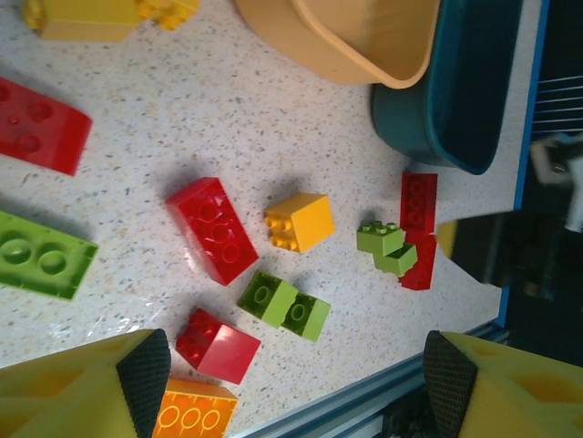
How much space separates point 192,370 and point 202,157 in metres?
0.15

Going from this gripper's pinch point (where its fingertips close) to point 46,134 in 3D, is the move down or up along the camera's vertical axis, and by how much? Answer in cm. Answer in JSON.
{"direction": "up", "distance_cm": 7.3}

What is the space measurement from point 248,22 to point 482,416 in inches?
9.48

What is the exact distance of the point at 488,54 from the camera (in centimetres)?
39.9

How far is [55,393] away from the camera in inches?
2.71

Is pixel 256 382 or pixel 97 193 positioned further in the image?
pixel 256 382

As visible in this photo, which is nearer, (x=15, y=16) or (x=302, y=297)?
(x=15, y=16)

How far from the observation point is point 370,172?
349 mm

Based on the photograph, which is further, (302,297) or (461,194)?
(461,194)

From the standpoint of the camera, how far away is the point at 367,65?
22.8 centimetres

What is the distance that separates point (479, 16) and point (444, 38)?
0.05m

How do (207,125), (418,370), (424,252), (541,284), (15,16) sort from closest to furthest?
(15,16), (207,125), (541,284), (424,252), (418,370)

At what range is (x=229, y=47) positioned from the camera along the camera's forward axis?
23.6 centimetres

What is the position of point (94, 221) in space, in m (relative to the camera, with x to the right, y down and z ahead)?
(-0.110, 0.002, 0.196)

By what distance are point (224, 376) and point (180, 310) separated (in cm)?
5.1

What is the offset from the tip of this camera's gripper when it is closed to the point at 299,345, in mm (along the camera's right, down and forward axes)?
(6, 78, 220)

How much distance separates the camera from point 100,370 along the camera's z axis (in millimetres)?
67

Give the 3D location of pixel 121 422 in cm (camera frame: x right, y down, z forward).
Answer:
(-3.4, 4.0, 7.0)

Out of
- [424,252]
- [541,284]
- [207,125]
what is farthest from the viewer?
[424,252]

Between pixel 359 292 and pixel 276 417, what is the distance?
139 mm

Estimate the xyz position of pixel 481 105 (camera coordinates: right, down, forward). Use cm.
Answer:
(21.5, -12.8, 39.8)

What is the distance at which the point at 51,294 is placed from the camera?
0.18 metres

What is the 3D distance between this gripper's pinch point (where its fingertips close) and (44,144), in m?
0.15

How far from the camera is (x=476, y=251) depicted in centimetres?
28.7

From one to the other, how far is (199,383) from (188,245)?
0.10 metres

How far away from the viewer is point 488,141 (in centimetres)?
38.6

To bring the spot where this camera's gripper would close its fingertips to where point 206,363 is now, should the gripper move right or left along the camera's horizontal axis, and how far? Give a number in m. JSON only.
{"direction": "left", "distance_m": 0.054}
